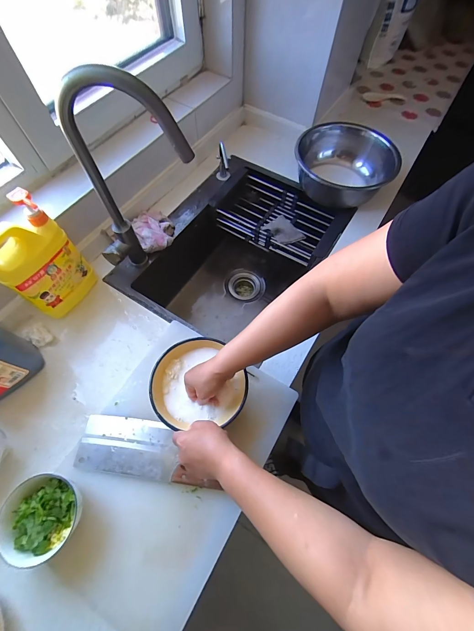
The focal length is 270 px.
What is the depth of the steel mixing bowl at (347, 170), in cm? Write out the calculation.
Opposite edges: (297, 163), (401, 163)
Real size ≈ 29.4 cm
Size in the image = 401 - 297 = 104 px
Depth = focal length · real size / size in the image = 270 · 29.4 / 104 = 76.3 cm
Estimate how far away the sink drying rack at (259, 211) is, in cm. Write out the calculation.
Opposite edges: (228, 193), (320, 240)
Real size ≈ 31.9 cm
Size in the image = √((320 - 228)² + (240 - 193)²) = 103 px
Depth = focal length · real size / size in the image = 270 · 31.9 / 103 = 83.6 cm
